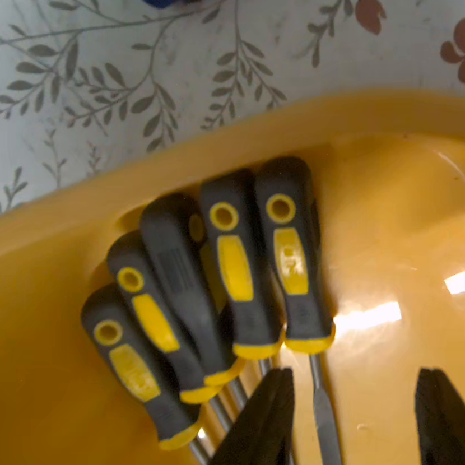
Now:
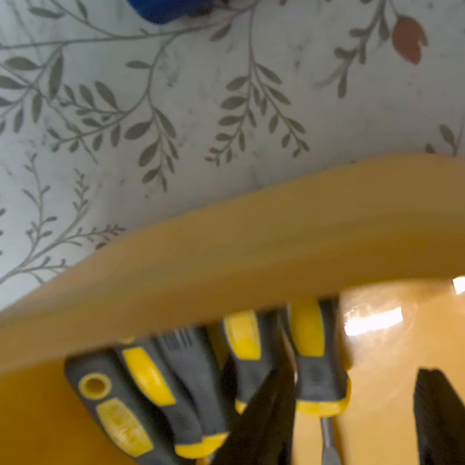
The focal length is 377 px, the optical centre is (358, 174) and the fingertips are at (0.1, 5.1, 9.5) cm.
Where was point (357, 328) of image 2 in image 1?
[340, 276]
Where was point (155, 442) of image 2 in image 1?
[162, 388]
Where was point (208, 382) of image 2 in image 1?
[207, 323]
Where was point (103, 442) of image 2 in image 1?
[115, 386]
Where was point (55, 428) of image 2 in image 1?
[73, 372]
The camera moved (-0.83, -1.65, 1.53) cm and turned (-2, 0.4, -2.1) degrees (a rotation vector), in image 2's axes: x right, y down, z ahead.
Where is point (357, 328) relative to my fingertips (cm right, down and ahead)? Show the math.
In image 1: (340, 276)
Lens distortion: small
With the camera's turn undone = (340, 276) rotated by (2, -0.4, 2.1) degrees = (334, 261)
Parallax in y = 261 − 328 = -67 px
Pixels from centre = 261 − 174 = 87 px
Depth = (focal length × move down − pixels from centre × move ahead) ÷ parallax = (377 × (-1.65) − 87 × 1.53) ÷ (-67) = (-622.05 − 133.11) ÷ (-67) = -755.16 ÷ (-67) = 11.3 cm
Right of the camera ≈ 0.0 cm
Down from the camera ≈ 4.3 cm
Offset = (right, down, depth) − fingertips = (0.0, 4.3, 11.3) − (0.1, 5.1, 9.5) = (-0.1, -0.8, 1.8) cm
Is that point where the fingertips would close? no
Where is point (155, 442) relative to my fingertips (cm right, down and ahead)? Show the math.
In image 1: (162, 388)
Lens distortion: small
With the camera's turn undone = (162, 388) rotated by (2, -0.4, 2.1) degrees = (155, 364)
Parallax in y = 364 − 442 = -78 px
Pixels from centre = 364 − 174 = 190 px
Depth = (focal length × move down − pixels from centre × move ahead) ÷ parallax = (377 × (-1.65) − 190 × 1.53) ÷ (-78) = (-622.05 − 290.7) ÷ (-78) = -912.75 ÷ (-78) = 11.7 cm
Right of the camera ≈ -6.3 cm
Down from the camera ≈ 7.8 cm
Offset = (right, down, depth) − fingertips = (-6.3, 7.8, 11.7) − (0.1, 5.1, 9.5) = (-6.4, 2.7, 2.2) cm
Is that point where the fingertips would close? no
